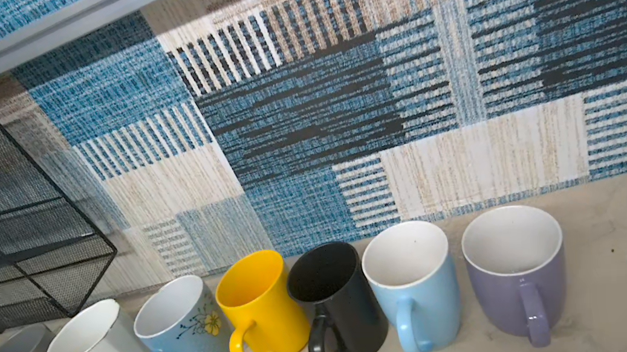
Counting pixel rows from the top of the image, which of the yellow mug located at <269, 318> or the light blue mug located at <410, 253> has the lower row index?
A: the yellow mug
B: the light blue mug
Answer: B
Pushing the purple mug located at <511, 243> away from the light blue mug located at <410, 253>: left or right, camera view?
A: left
B: right
Answer: B
Suppose the light blue mug located at <410, 253> was accidentally set down in the yellow mug located at <269, 318>'s spot. To return it, should it go right or left in this view?
A: left
B: right
Answer: B
Moving rightward in the image from the purple mug located at <511, 243>, is the gripper heading toward or away from the yellow mug located at <269, 318>?
A: toward
B: away from
Answer: B
